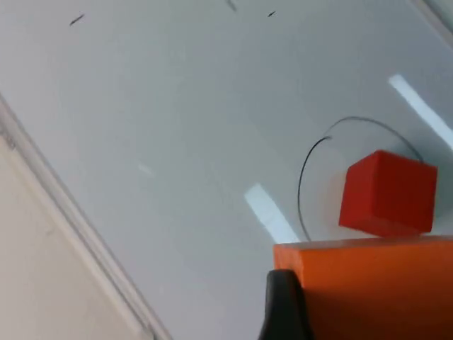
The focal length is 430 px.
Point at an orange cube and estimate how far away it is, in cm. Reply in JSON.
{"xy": [368, 287], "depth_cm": 10.5}
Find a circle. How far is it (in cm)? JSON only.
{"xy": [304, 178], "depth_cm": 36.4}
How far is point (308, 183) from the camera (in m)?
0.364
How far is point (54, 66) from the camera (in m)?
0.358
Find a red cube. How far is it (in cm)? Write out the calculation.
Location: (388, 192)
Opposite edges: (345, 187), (434, 202)
Span in pixels = sqrt((434 - 345)^2 + (202 - 187)^2) = 90 px
Actual span ≈ 6.7 cm
Distance = focal length * actual span / span in pixels = 430 * 6.7 / 90 = 32.0 cm
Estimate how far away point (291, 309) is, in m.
0.092
